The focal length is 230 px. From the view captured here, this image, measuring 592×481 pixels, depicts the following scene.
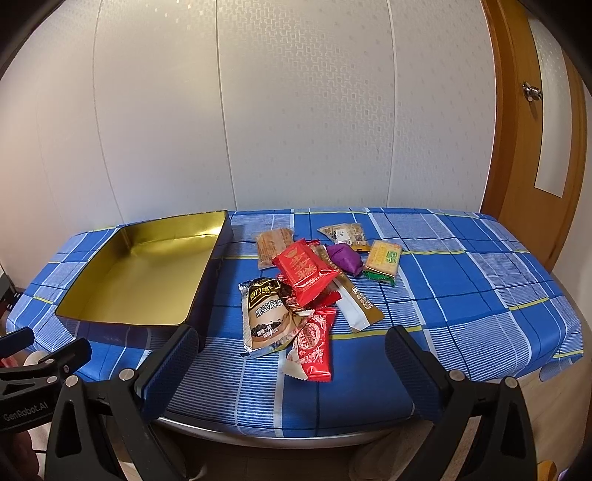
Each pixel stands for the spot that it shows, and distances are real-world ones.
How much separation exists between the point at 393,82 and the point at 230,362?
612 millimetres

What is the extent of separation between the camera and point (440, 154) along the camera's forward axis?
459 millimetres

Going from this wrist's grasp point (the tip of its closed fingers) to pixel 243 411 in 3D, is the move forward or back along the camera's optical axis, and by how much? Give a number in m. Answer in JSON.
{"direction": "forward", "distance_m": 0.047}

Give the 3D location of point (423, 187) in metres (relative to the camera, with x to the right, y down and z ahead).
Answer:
(0.356, -0.189, 0.518)

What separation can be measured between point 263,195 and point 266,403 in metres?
0.47

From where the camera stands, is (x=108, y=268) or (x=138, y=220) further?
(x=138, y=220)

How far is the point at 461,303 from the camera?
257 mm

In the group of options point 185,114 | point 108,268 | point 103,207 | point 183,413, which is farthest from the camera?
point 103,207

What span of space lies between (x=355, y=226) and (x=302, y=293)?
181 millimetres

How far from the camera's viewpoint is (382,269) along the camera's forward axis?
30.9cm

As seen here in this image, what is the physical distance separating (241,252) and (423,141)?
508mm

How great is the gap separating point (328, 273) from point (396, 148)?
403 mm

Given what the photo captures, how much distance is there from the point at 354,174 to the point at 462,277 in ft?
1.12

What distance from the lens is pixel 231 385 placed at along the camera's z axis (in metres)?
0.20

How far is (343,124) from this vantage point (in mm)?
440

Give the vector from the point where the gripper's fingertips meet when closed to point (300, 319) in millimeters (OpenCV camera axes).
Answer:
(9, 32, 115)

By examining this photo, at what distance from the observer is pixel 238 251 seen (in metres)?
0.40

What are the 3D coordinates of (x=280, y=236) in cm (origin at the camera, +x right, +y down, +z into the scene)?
(-1.8, -3.6, 38.0)

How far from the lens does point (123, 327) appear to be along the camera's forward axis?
20.3cm

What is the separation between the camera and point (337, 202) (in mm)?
554

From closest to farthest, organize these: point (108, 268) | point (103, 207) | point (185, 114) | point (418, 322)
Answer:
point (418, 322) < point (108, 268) < point (185, 114) < point (103, 207)

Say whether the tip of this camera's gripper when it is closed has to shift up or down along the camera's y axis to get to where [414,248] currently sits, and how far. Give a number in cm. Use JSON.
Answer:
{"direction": "up", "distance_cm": 5.4}

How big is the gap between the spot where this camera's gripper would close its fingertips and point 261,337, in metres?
0.12

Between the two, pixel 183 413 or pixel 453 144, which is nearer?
pixel 183 413

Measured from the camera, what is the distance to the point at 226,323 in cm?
26.8

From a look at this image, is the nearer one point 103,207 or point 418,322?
point 418,322

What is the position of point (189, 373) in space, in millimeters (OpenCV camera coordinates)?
(-111, 128, 208)
